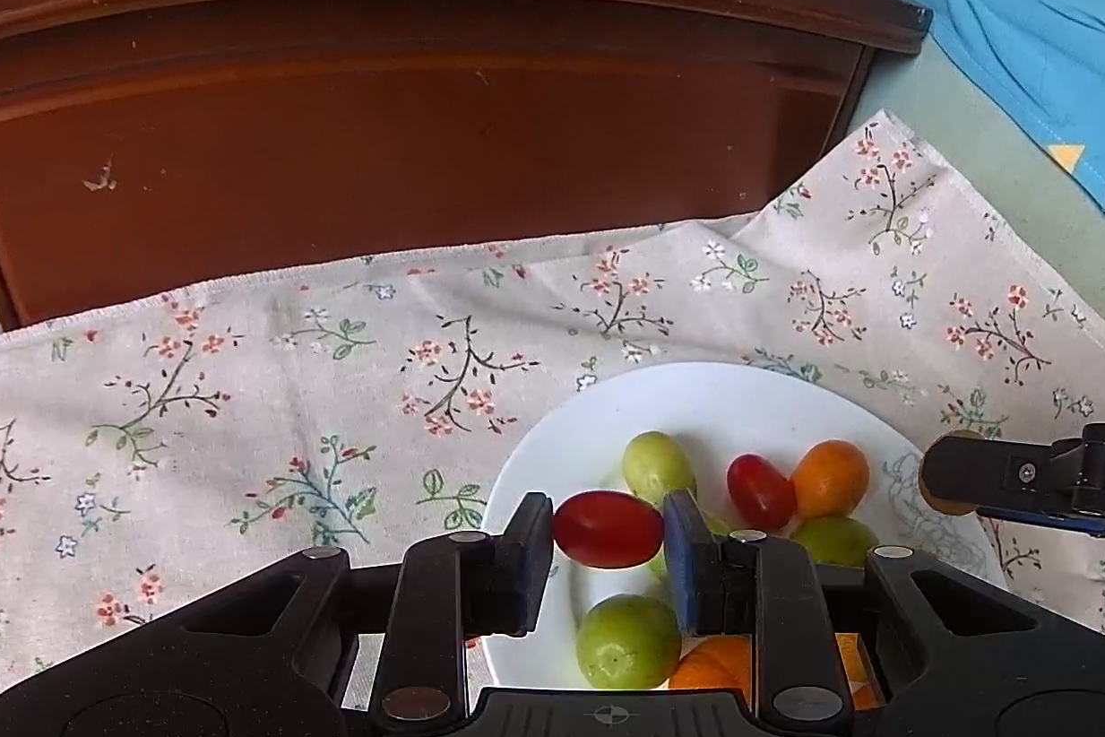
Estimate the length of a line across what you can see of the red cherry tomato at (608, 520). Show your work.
Actual size: about 1.7 cm
Edge pixels: (608, 490), (608, 568)
Size in pixels = 568 - 490 = 78 px
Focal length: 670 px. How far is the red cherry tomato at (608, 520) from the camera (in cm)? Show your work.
Distance = focal length * actual size / size in pixels = 670 * 1.7 / 78 = 14.6 cm
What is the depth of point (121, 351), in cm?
22.0
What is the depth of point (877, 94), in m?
0.357
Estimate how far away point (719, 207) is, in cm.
36.7
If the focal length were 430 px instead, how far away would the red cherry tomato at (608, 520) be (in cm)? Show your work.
Distance = focal length * actual size / size in pixels = 430 * 1.7 / 78 = 9.4 cm
